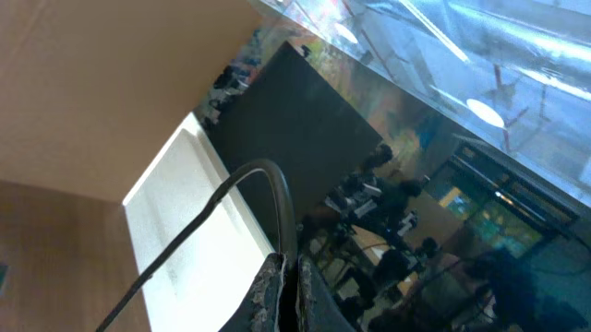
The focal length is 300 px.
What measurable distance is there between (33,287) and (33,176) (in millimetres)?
340

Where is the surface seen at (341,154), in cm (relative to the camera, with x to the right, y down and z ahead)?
(12.0, -2.5, 75.2)

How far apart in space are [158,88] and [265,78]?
1.097ft

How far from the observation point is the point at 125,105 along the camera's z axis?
32.73 inches

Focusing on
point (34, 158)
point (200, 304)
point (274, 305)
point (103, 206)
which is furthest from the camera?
point (103, 206)

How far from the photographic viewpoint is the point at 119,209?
1019 millimetres

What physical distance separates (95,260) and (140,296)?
0.157 meters

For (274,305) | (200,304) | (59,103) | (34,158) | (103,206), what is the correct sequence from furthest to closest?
(103,206) → (34,158) → (59,103) → (200,304) → (274,305)

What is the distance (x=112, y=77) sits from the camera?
76.7cm

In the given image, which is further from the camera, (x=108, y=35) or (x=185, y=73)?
(x=185, y=73)

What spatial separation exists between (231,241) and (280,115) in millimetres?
404

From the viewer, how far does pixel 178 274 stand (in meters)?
0.765

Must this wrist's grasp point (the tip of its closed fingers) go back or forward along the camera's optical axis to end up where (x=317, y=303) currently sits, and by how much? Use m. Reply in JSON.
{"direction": "back", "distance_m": 0.030}

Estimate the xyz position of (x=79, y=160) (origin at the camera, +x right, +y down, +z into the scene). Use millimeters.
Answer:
(-625, -13, 871)

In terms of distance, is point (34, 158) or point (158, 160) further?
point (158, 160)

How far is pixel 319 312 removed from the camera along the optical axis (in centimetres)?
6.1

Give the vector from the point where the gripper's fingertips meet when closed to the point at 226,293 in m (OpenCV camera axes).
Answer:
(-0.144, 0.247, 0.556)

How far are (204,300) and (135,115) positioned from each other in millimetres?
551

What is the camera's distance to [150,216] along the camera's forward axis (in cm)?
92.9

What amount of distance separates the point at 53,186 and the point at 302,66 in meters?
0.830

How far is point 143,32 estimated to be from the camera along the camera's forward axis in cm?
73.4

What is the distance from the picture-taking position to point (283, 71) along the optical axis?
964mm

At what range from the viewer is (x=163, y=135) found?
0.946 meters

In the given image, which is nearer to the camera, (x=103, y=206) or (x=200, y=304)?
(x=200, y=304)

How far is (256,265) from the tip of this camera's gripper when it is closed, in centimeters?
56.7

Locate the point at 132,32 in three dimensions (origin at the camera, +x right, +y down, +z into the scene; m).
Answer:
(-0.390, -0.321, 0.722)

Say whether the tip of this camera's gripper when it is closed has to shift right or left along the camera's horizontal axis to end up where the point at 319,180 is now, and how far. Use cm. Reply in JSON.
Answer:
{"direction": "right", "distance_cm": 6.6}
